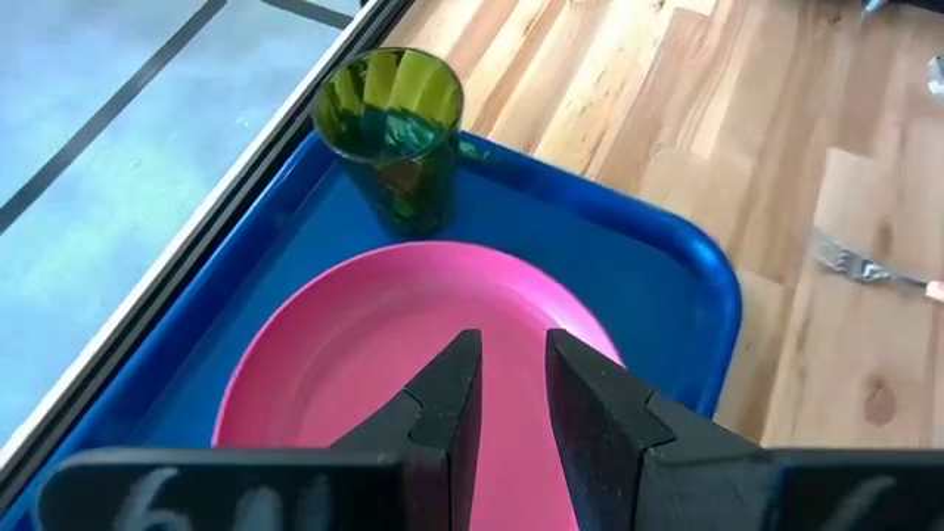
Ignore everything else; how wide is the green cup?
0.083 metres

